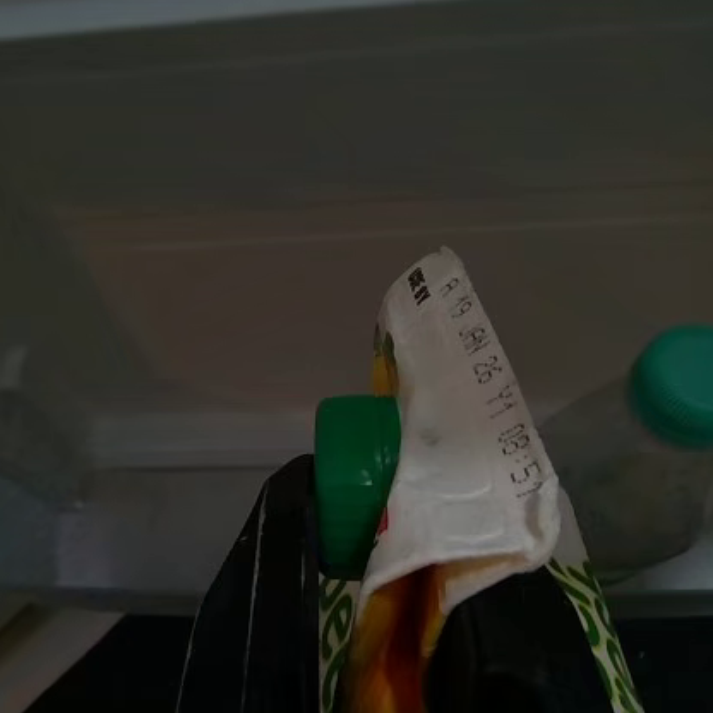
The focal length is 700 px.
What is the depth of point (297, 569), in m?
0.07
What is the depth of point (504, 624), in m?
0.06
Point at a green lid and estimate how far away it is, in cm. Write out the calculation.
Pixel: (357, 436)
Edge pixels: (357, 396), (357, 576)
Apparent size = 576 - 396 = 180 px
True size ≈ 2.2 cm
Distance from the camera = focal length × true size / apparent size = 700 × 2.2 / 180 = 8.6 cm
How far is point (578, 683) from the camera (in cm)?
6.1
